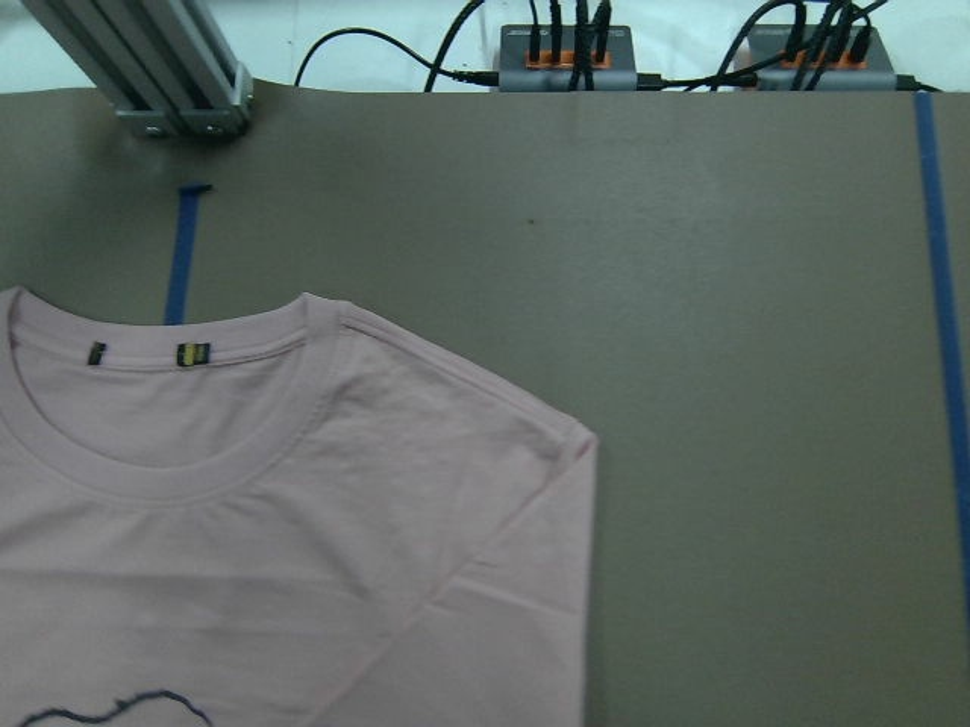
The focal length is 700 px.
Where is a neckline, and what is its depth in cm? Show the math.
Pixel: (305, 324)
Endpoints: (167, 505), (171, 326)
Size in the image = sqrt((171 - 167)**2 + (505 - 326)**2) = 179 px
Physical size ~ 9.1 cm
Distance = focal length * physical size / size in the image = 700 * 9.1 / 179 = 35.6 cm
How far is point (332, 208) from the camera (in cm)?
38.0
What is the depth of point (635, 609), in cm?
33.2
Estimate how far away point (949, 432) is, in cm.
34.7
